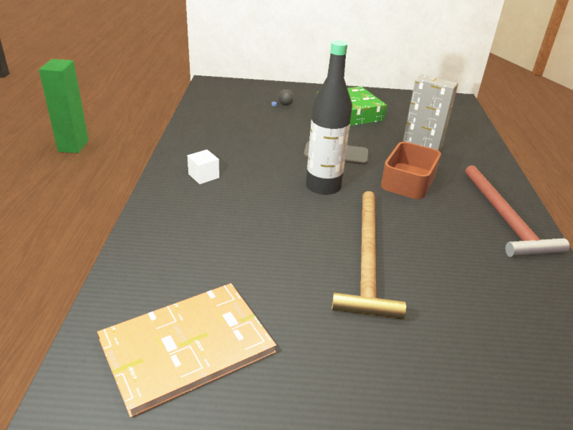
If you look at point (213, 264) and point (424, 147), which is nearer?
point (213, 264)

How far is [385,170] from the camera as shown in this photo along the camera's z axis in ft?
3.544

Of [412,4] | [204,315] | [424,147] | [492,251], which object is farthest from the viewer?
[412,4]

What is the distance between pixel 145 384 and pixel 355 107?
35.63 inches

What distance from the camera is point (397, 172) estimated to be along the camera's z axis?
1065 mm

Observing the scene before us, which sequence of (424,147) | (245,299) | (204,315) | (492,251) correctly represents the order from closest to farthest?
(204,315), (245,299), (492,251), (424,147)

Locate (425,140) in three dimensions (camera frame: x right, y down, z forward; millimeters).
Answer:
(333, -179, 1238)

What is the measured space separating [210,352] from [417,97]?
78.5cm

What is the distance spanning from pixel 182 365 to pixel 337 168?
51.9 centimetres

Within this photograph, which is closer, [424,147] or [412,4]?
[424,147]

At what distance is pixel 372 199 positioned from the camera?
3.357ft

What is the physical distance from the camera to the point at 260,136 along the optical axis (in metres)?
1.269

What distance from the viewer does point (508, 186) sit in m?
1.138

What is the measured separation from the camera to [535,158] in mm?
2621

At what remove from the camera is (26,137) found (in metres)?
2.522

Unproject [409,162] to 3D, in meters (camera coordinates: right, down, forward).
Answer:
(0.281, -0.120, 1.183)

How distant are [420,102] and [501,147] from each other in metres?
0.257

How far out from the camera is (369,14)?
144.8cm

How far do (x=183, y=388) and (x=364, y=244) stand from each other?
400 mm

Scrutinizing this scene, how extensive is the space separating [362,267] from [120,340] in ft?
1.294

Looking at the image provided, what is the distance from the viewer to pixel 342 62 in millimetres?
937

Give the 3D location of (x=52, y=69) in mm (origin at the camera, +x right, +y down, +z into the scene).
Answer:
(-990, -617, 2193)

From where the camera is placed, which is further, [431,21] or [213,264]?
[431,21]
